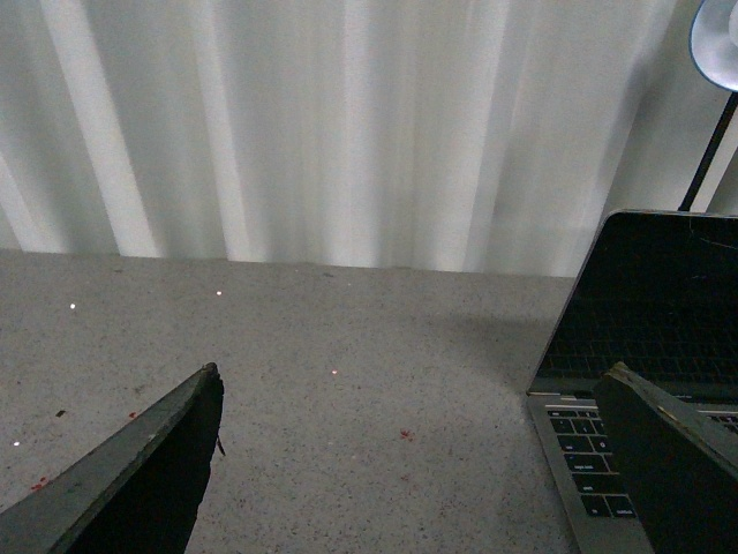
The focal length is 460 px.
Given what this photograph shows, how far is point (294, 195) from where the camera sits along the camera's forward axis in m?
0.615

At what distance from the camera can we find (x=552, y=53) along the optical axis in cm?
51.9

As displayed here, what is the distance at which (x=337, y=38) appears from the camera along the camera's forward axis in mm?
479

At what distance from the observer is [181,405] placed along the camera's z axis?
81 millimetres

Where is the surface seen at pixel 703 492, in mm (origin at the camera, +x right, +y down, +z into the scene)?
(53, 33, 72)

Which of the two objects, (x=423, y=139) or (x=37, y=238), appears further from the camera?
(x=37, y=238)

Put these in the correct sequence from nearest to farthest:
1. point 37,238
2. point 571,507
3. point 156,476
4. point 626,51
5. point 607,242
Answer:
point 156,476
point 607,242
point 571,507
point 626,51
point 37,238

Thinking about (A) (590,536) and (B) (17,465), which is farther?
(B) (17,465)

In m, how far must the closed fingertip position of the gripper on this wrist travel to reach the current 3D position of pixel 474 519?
0.283

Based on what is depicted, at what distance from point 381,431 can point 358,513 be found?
0.255 feet

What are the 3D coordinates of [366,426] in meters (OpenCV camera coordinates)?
(-0.003, 0.124, 0.401)

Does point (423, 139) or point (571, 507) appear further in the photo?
point (423, 139)

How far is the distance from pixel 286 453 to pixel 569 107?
493 millimetres

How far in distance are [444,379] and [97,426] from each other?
0.315 metres

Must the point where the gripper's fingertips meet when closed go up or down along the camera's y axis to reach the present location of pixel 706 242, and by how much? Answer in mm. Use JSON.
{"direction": "up", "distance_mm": 48}

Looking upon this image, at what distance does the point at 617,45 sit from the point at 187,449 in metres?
0.580

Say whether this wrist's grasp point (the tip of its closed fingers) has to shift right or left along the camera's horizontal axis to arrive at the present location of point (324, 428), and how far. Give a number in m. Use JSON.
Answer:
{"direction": "left", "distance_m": 0.047}

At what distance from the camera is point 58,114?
570 millimetres

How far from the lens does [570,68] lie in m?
0.523

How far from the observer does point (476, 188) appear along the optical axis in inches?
22.28

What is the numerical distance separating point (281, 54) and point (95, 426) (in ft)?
1.395

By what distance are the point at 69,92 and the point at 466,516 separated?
0.614 meters

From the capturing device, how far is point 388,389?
440 mm

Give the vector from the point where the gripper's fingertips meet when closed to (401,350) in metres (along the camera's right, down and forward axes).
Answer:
(0.026, 0.050, 0.388)

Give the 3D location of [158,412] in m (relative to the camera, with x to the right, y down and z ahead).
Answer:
(-0.037, 0.022, 0.080)

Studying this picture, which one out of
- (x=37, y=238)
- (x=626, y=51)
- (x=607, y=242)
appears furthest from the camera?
(x=37, y=238)

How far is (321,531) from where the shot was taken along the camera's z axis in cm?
31.9
